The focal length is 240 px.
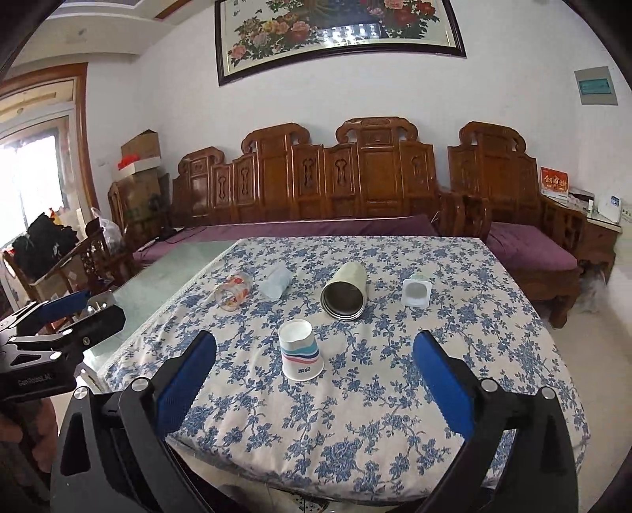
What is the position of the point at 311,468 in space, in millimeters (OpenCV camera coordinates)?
(-3, 259, 231)

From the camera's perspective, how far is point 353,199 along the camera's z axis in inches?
59.03

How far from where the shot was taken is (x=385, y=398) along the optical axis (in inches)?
12.49

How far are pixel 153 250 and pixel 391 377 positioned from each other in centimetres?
169.6

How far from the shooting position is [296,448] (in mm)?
259

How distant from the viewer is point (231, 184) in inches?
68.14

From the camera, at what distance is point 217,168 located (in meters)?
1.734

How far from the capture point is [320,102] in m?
1.380

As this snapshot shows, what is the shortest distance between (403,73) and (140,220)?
226.3 centimetres

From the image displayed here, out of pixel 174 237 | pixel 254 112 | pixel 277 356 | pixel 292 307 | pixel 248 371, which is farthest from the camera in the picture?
pixel 174 237

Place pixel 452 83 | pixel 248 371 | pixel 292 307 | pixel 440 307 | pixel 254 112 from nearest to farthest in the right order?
pixel 248 371, pixel 440 307, pixel 292 307, pixel 452 83, pixel 254 112

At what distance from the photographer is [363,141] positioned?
1.392 m

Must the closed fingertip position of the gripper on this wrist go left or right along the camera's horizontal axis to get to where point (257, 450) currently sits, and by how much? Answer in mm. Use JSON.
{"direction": "left", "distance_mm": 80}

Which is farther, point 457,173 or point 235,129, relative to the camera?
point 235,129

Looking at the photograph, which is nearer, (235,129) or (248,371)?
(248,371)

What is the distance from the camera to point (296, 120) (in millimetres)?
1477

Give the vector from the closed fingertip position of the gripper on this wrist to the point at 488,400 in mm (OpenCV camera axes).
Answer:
(57, 8, -73)

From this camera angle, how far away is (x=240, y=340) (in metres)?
0.474

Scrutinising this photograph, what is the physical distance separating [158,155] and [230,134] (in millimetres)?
897

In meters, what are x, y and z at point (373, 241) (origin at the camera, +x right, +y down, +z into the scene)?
(0.213, -0.089, 0.854)

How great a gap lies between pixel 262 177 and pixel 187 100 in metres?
1.114

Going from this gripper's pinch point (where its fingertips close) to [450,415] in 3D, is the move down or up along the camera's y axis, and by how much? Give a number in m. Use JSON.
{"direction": "down", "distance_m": 0.020}

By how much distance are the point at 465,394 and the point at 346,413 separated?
0.296m

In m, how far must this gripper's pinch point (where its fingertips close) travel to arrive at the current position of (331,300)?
0.384

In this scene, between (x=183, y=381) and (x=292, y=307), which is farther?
(x=292, y=307)

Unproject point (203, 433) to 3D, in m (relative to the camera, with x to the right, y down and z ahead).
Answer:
(-0.170, 0.256, 0.279)

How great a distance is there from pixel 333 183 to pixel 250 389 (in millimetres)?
1393
